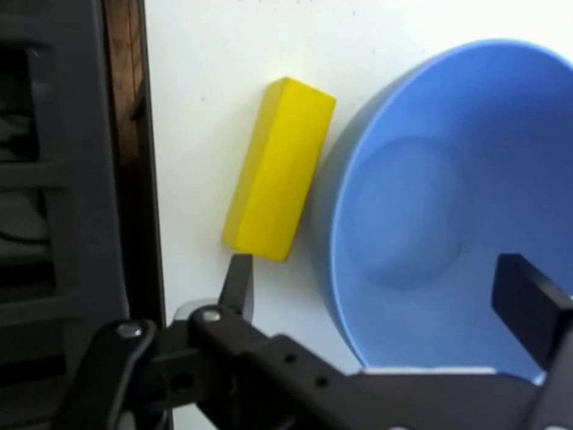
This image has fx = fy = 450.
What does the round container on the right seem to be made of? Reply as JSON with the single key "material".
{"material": "plastic"}
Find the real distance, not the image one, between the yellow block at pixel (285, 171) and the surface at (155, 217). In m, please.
Going straight from the yellow block at pixel (285, 171) to the surface at (155, 217) covers 0.064 meters.
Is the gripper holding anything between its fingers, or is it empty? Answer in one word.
Empty
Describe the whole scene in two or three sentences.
A black gripper reaches in from the bottom of the view over a white surface. A yellow rectangular block lies beside a blue bowl, which looks empty. Along the left edge is a dark slatted object, with a strip of brown wood visible next to it.
